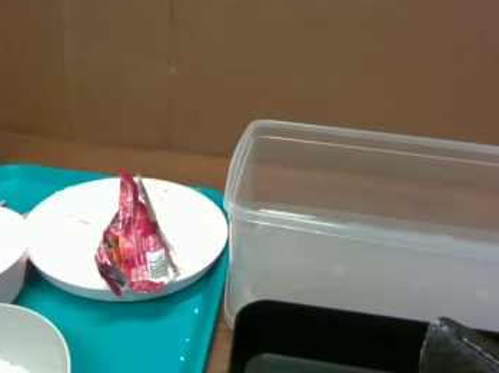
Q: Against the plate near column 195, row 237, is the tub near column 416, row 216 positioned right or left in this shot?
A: right
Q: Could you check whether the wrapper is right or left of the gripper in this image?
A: left
